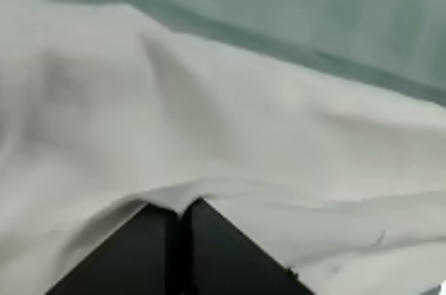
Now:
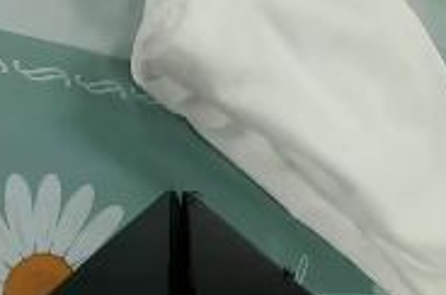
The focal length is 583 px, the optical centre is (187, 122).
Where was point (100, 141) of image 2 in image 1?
out of view
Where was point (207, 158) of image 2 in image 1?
out of view
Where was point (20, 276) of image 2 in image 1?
out of view
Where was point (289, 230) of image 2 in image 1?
out of view
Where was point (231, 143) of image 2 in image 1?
out of view
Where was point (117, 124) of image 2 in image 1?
out of view
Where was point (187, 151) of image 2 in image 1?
out of view
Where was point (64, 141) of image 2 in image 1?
out of view
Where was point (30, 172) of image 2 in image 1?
out of view
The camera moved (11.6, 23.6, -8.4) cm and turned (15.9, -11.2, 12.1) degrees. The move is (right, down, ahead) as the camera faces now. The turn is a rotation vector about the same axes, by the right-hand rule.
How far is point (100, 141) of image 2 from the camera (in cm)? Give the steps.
Match in image 1: out of view, so can't triangulate
Depth ≈ 32.5 cm
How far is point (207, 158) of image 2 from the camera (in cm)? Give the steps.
Match in image 1: out of view, so can't triangulate
Depth ≈ 36.4 cm
